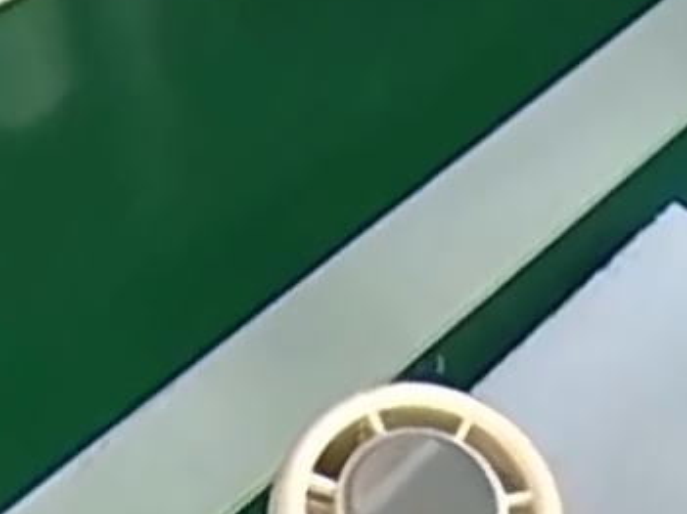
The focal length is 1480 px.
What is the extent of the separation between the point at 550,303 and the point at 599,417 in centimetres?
4.0

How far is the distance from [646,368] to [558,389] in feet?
0.073

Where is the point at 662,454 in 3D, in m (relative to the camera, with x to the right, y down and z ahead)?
(0.076, 0.047, 0.356)

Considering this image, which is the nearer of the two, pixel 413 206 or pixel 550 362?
pixel 550 362

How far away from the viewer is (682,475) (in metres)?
0.353

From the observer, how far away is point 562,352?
1.237 feet

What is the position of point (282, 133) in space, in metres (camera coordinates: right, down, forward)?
(-0.027, -0.056, 0.663)

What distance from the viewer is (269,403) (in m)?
0.383

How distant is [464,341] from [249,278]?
12.22 inches

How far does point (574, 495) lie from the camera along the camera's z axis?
1.173 feet

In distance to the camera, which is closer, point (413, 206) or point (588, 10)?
point (413, 206)

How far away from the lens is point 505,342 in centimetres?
38.7

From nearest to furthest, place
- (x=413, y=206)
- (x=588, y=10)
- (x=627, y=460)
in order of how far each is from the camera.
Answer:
1. (x=627, y=460)
2. (x=413, y=206)
3. (x=588, y=10)

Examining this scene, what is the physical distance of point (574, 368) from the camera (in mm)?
373

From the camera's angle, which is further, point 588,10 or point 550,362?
point 588,10

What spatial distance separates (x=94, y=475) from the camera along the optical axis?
369 mm

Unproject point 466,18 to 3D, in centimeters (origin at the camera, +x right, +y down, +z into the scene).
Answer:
(5.2, -10.0, 61.6)

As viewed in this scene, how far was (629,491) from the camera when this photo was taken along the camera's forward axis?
1.161ft

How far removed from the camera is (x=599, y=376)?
370mm

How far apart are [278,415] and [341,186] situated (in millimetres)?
306

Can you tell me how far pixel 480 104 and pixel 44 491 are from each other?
33.1 cm

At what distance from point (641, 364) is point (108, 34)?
1.056 ft

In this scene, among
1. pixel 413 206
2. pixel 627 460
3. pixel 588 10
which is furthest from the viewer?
pixel 588 10
